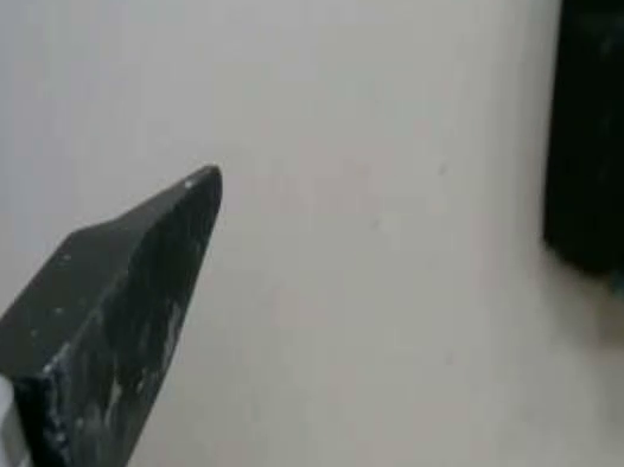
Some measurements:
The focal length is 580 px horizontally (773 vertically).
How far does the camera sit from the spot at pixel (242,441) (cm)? 59.2 cm
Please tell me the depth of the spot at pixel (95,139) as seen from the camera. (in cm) 57.2 cm
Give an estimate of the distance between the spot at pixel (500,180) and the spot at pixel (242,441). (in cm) 31.3 cm
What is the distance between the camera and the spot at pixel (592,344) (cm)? 48.4 cm
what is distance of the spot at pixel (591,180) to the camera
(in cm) 42.6 cm
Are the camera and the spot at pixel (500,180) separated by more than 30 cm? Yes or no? Yes
